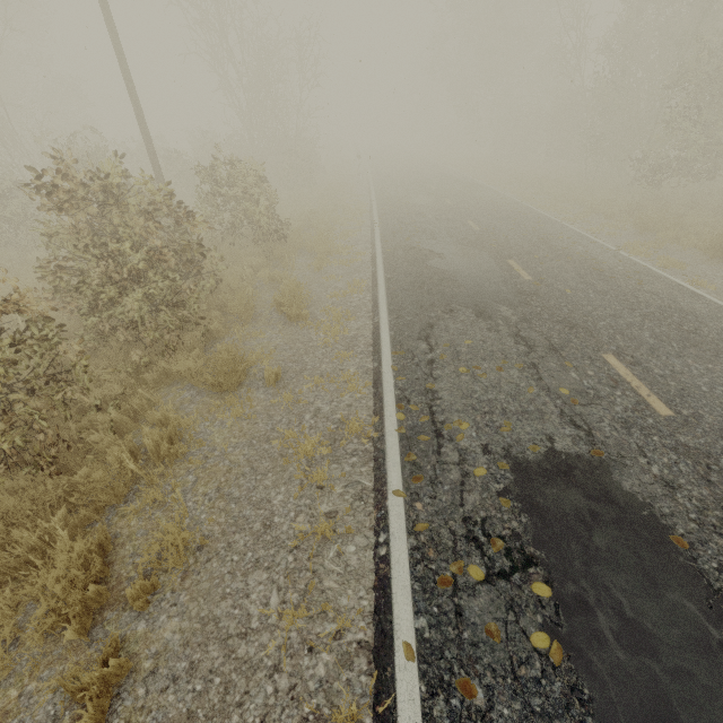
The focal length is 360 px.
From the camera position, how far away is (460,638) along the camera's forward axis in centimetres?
287

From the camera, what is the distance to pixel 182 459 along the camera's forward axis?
15.7 ft

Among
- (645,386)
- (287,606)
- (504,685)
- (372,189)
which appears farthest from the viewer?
(372,189)

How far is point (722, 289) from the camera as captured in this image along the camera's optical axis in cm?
873

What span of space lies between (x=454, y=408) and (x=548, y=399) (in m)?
1.34

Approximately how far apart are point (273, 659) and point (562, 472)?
3395 millimetres

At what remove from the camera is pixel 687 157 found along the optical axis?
14227 mm

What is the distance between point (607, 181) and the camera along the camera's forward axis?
21.3 meters

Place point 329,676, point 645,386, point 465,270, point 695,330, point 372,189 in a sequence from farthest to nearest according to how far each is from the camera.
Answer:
point 372,189 > point 465,270 > point 695,330 > point 645,386 > point 329,676

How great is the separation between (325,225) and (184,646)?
47.1 feet

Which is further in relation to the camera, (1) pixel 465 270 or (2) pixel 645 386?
(1) pixel 465 270

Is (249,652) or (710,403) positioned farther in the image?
(710,403)

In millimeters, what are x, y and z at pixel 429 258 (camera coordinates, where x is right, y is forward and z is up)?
(2024, 10703, 3060)

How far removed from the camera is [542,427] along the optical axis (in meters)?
4.68

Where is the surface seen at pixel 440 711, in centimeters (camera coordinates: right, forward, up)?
(55, 253, -245)

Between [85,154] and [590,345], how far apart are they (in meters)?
18.1

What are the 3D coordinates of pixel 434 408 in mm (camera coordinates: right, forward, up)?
(1039, 5156, -669)

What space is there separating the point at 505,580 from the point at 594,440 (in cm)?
226

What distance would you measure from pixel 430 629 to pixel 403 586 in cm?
38

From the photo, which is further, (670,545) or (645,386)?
(645,386)

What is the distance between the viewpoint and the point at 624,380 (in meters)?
5.41

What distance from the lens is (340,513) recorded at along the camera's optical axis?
4004 millimetres

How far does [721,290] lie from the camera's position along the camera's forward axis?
8.68 m
